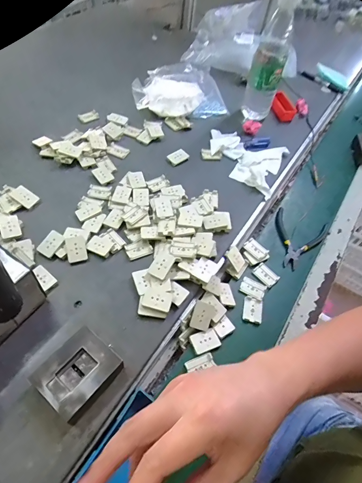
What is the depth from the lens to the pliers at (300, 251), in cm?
55.3
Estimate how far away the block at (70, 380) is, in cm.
35.4
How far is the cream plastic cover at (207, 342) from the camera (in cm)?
43.4
